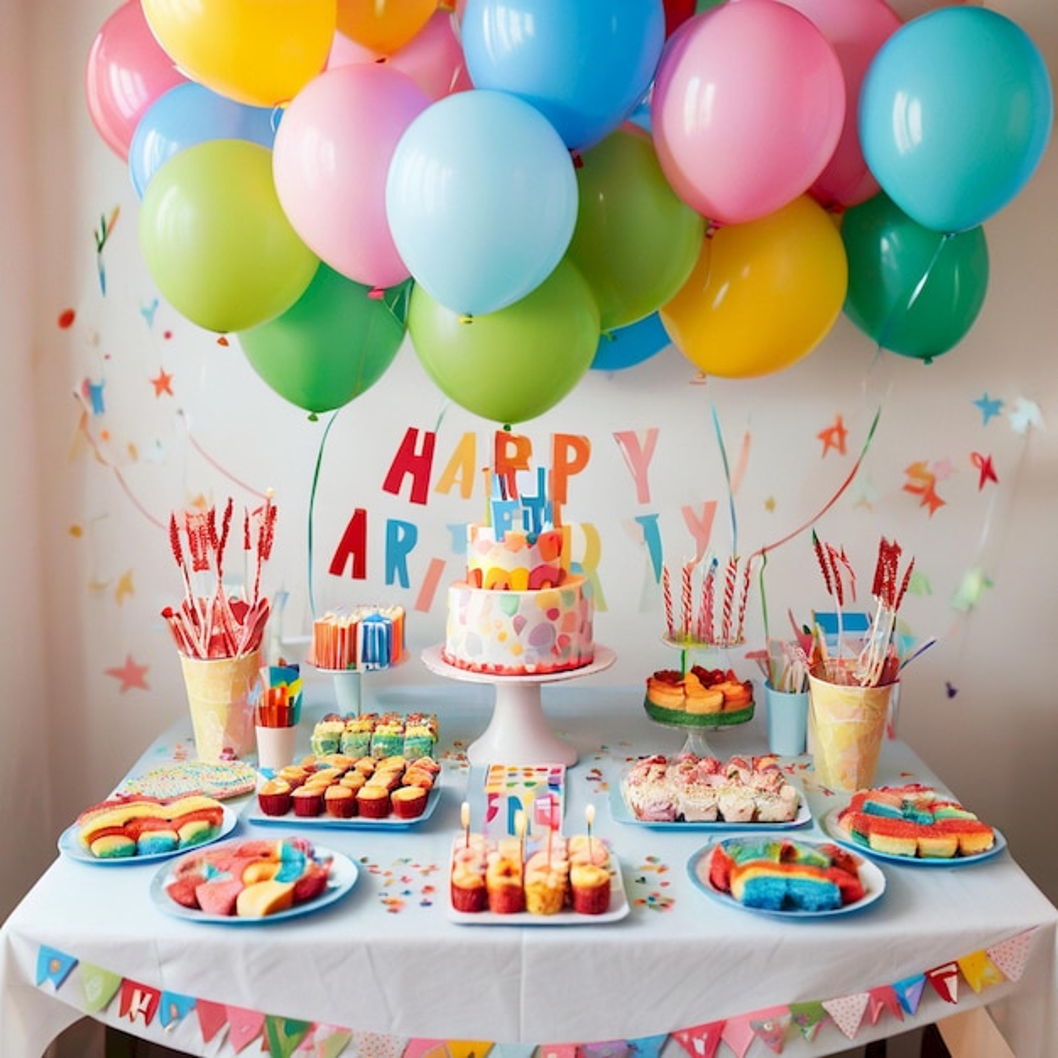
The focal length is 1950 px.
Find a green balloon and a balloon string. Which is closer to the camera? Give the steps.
Green balloon: pixel (631, 229), depth ≈ 256.1 cm
Balloon string: pixel (313, 511), depth ≈ 325.4 cm
Depths: 256.1 < 325.4
Closer to the camera: green balloon
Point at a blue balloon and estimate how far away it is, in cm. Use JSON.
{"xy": [955, 115], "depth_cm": 247.2}
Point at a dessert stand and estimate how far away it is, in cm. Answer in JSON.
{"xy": [518, 712], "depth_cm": 281.6}
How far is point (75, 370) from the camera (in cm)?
322.8
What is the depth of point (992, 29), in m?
2.505
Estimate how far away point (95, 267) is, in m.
3.205
